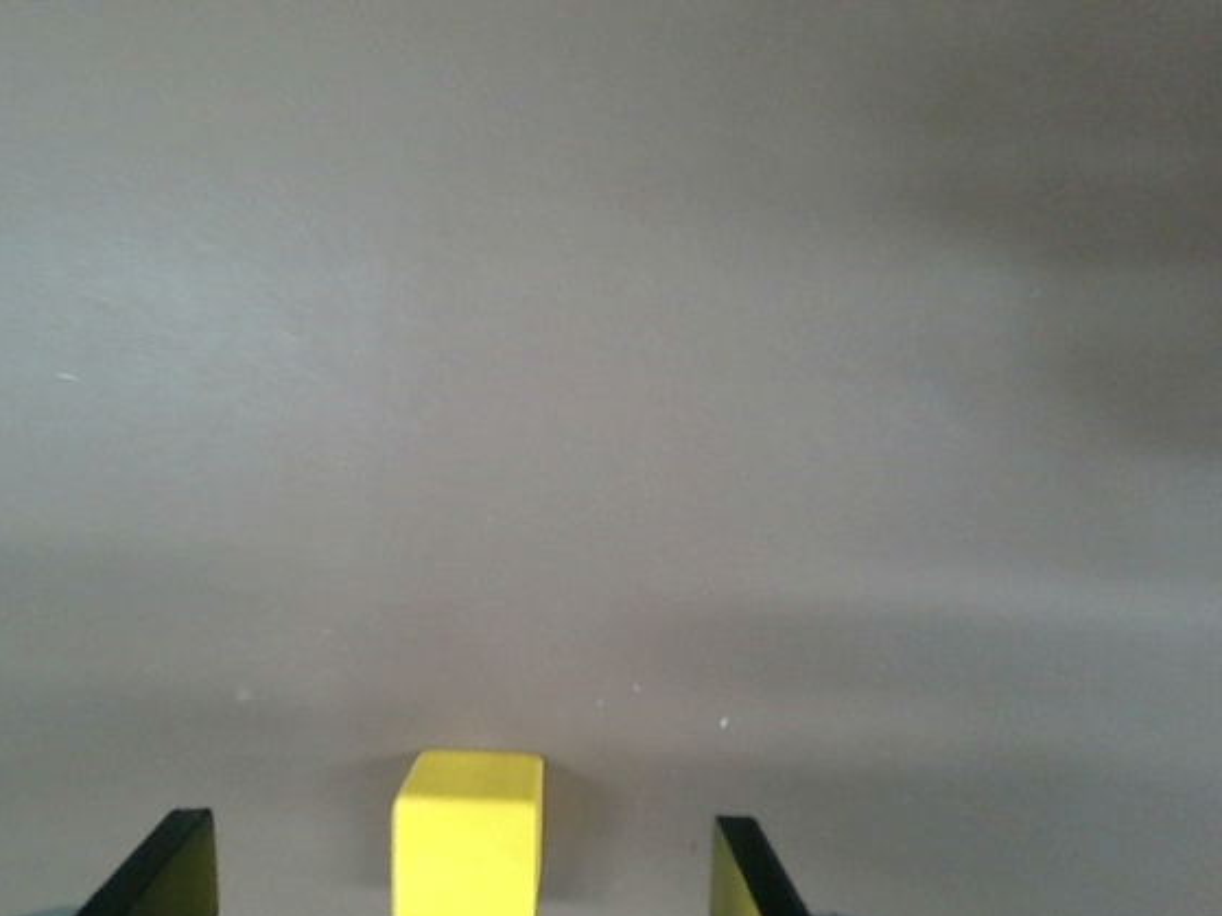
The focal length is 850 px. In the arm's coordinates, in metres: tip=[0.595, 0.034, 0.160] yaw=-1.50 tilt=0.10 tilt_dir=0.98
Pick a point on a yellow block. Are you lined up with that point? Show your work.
Yellow block: pixel (468, 844)
Spot straight below the gripper: (528, 656)
Gap right in the picture ~ -0.018 m
Gap up in the picture ~ -0.056 m
Picture right, in the arm's axes = (cos(yaw), sin(yaw)) = (cos(-1.50), sin(-1.50)) = (0.071, -0.997)
Picture up, in the arm's axes = (-sin(yaw), cos(yaw)) = (0.997, 0.071)
Move = gap right * picture right + gap up * picture up = -0.018 * (0.071, -0.997) + (-0.056) * (0.997, 0.071) = (-0.057, 0.014) m
New position = tip + move = (0.595, 0.034) + (-0.057, 0.014) = (0.538, 0.048) m
Distance to move = sqrt((-0.057)**2 + 0.014**2) = 0.059 m
Lined up (within 0.02 m)? 0.059 >= 0.02, so no
